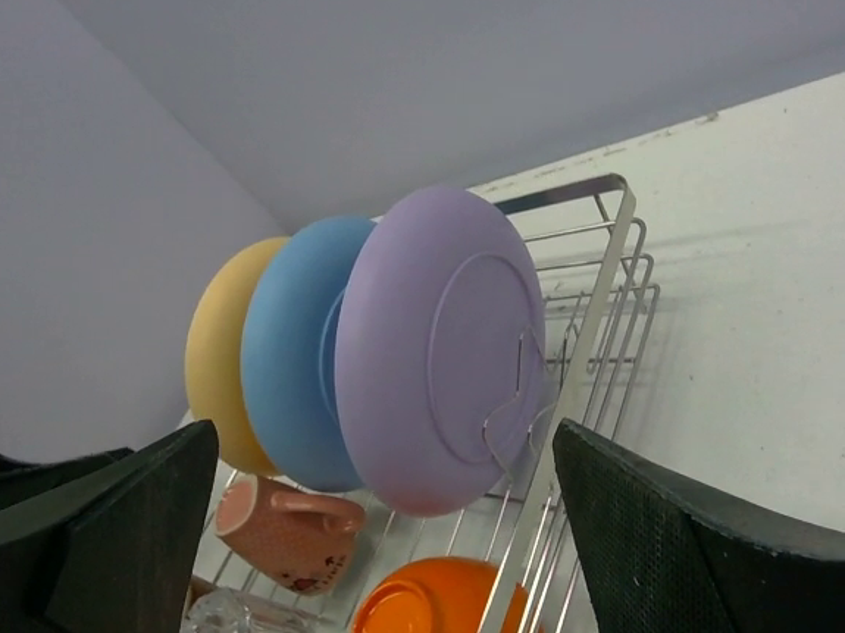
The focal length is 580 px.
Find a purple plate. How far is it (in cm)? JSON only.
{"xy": [441, 303], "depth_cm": 29.3}
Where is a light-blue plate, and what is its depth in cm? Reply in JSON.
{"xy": [288, 342], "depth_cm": 34.1}
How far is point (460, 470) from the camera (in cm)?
32.2
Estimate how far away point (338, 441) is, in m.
0.351
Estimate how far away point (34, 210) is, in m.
0.739
